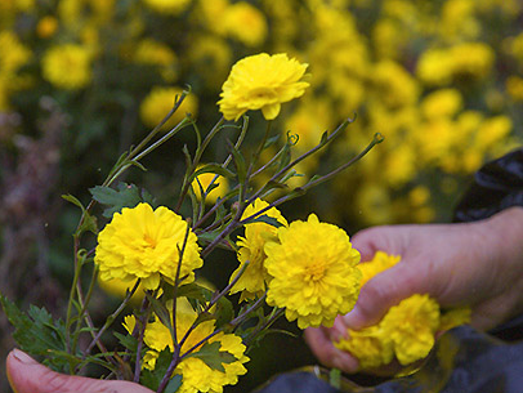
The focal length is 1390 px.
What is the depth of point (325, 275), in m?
0.463
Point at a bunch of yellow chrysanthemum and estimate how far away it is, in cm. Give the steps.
Location: (211, 220)
Endpoints: (153, 384), (304, 66)
Span in pixels = sqrt((304 - 153)^2 + (384 - 66)^2) = 352 px
Real span ≈ 12.0 cm
Distance = focal length * real span / span in pixels = 1390 * 12.0 / 352 = 47.4 cm
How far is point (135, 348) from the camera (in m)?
0.483
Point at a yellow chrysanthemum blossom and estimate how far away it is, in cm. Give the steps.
Location: (398, 325)
Endpoints: (351, 353), (466, 308)
Span in pixels = sqrt((466 - 351)^2 + (353 - 308)^2) = 123 px
Real span ≈ 5.4 cm
Distance = focal length * real span / span in pixels = 1390 * 5.4 / 123 = 61.0 cm
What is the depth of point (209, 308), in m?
0.478
